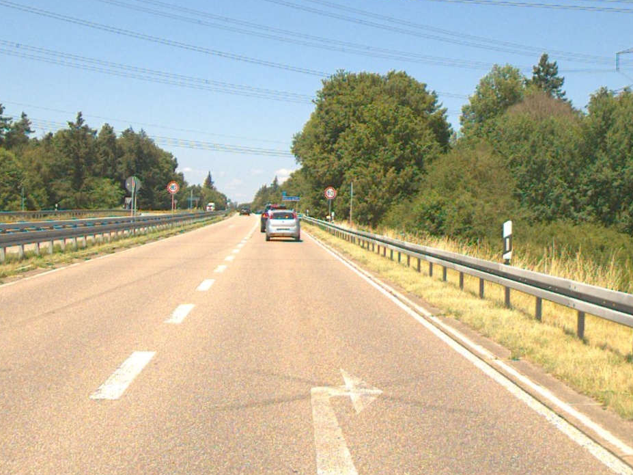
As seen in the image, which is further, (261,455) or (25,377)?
(25,377)

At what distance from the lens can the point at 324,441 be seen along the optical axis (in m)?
7.46

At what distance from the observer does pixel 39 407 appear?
8.52 meters

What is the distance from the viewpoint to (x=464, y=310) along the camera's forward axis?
1681 centimetres

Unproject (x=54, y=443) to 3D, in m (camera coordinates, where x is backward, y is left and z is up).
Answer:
(-7.32, 1.73, -1.30)

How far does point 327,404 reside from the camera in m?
8.91

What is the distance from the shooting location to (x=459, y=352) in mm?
12305

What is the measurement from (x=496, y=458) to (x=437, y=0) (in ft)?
139

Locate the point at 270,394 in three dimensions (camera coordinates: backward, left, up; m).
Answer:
(-9.35, 0.39, -1.26)

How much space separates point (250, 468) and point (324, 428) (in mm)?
1435

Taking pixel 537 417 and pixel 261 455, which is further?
pixel 537 417

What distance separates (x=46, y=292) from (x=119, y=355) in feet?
28.3

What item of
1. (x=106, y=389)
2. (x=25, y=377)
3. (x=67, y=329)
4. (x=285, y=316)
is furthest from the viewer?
(x=285, y=316)

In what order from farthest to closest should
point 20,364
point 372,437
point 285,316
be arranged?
point 285,316 → point 20,364 → point 372,437

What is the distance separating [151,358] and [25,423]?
3509mm

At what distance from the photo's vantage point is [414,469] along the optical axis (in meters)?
6.75

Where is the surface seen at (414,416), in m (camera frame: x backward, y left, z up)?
(-8.52, -0.75, -1.31)

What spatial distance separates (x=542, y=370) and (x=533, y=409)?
7.43 feet

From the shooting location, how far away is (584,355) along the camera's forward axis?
11.4 metres

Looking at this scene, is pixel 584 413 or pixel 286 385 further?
pixel 286 385

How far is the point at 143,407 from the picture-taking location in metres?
8.61

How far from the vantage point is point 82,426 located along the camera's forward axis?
790 cm

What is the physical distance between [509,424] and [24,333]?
7376mm
